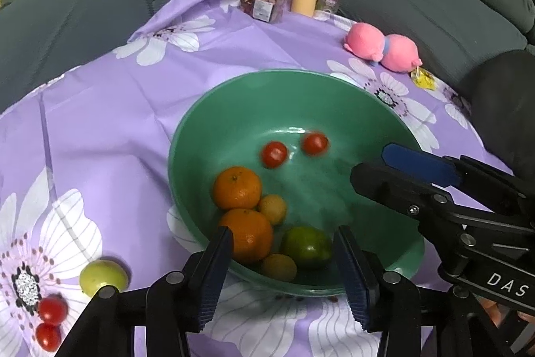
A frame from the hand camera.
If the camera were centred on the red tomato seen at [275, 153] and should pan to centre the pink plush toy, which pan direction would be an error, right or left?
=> left
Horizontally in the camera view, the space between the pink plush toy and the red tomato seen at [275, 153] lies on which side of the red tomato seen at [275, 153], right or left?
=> right
